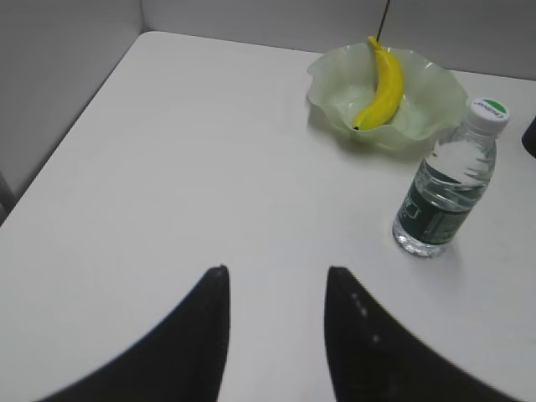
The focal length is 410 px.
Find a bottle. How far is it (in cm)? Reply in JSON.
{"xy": [444, 193], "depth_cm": 36.6}
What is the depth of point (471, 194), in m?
0.362
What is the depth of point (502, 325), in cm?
38.9
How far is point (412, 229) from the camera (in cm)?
41.3
